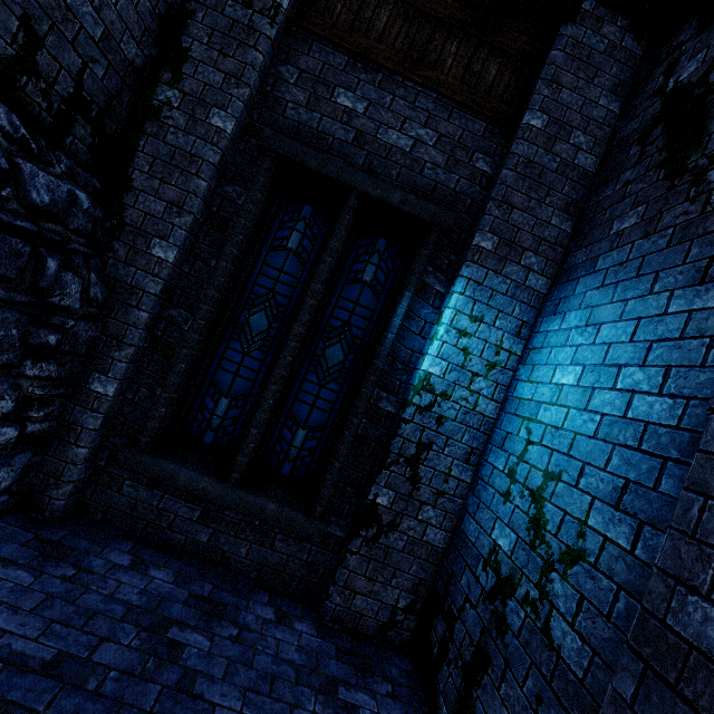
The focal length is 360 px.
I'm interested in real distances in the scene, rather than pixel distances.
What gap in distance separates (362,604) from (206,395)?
113 inches

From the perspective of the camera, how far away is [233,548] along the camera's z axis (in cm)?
394

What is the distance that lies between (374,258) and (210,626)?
13.5 ft

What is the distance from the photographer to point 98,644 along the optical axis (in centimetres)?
259

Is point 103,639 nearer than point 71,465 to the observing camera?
Yes

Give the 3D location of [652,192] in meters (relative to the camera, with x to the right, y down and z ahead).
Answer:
(2.59, -1.44, 3.13)

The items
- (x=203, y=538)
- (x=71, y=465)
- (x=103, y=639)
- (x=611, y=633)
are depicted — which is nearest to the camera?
(x=611, y=633)

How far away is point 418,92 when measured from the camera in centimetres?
417

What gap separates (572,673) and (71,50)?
5.79 meters

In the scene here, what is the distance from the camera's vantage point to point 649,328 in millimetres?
2561

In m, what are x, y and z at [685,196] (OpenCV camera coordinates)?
(2.52, -1.23, 2.74)

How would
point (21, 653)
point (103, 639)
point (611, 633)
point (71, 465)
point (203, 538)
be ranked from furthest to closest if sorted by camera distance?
point (203, 538) → point (71, 465) → point (103, 639) → point (21, 653) → point (611, 633)

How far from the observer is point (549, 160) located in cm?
397

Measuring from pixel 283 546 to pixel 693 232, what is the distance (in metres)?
4.61

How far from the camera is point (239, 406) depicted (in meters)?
4.31

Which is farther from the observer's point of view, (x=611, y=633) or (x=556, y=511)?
(x=556, y=511)

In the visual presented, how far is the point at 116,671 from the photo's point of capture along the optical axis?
8.09 feet

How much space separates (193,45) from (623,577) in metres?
5.77

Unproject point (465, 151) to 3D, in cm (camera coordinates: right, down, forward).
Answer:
(128, -242, 420)

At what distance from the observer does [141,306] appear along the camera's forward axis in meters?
3.63

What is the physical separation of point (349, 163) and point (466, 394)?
2.93m

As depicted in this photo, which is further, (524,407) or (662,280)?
(524,407)

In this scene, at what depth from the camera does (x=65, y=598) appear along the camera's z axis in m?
2.83
